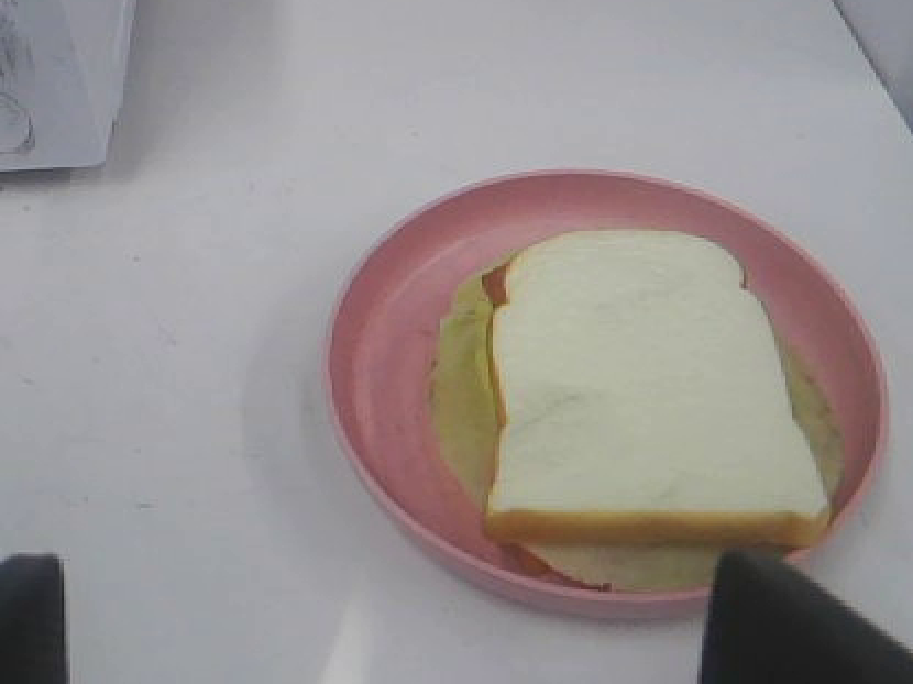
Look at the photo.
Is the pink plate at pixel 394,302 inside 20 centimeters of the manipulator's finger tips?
no
